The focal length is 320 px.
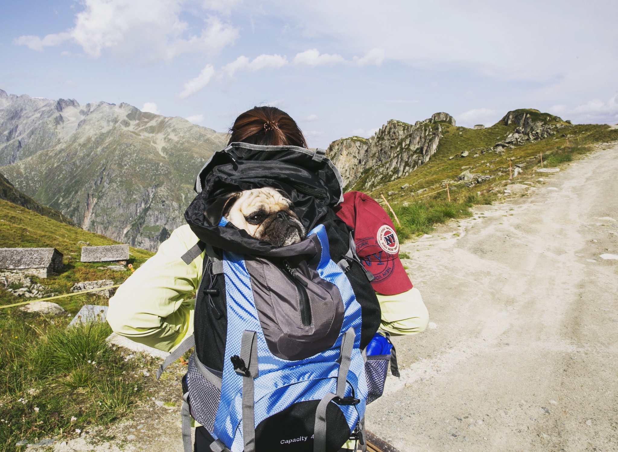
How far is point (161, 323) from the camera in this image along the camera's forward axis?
5.04ft

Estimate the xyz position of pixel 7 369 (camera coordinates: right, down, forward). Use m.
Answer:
(-3.63, 1.72, 3.86)

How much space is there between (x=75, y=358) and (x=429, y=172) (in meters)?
60.6

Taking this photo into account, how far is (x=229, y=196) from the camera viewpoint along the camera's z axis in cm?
148

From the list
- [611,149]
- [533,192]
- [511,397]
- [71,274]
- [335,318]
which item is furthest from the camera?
[611,149]

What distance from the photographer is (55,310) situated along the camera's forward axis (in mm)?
6930

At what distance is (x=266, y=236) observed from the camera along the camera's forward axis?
1.40m

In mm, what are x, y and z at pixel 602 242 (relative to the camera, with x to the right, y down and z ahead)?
(8804, 488, 9641)

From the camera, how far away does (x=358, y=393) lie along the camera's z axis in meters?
1.49

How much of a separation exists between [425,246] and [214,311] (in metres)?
9.91

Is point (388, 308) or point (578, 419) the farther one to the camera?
point (578, 419)

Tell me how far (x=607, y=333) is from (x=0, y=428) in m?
8.35

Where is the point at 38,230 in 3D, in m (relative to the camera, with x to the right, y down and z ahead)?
(-20.84, 0.35, 24.78)

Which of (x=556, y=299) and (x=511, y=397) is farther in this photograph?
(x=556, y=299)

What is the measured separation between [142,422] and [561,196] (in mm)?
18392

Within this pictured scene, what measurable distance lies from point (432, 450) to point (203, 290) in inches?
144

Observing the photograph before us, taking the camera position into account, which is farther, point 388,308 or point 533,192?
point 533,192

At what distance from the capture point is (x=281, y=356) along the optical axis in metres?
1.29

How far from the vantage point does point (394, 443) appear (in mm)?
3709

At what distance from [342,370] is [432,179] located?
161 ft

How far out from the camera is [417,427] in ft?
12.9

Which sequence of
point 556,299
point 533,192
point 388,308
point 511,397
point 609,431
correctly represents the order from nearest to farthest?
1. point 388,308
2. point 609,431
3. point 511,397
4. point 556,299
5. point 533,192

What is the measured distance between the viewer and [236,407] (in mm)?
1282
